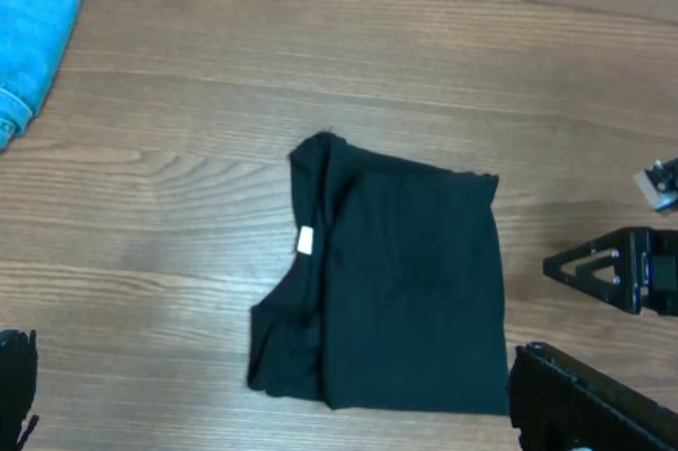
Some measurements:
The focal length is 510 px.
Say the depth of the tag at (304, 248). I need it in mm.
512 millimetres
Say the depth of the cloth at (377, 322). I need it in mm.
488 millimetres
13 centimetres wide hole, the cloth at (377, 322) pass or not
No
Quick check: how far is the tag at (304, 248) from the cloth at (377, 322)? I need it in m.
0.101 metres
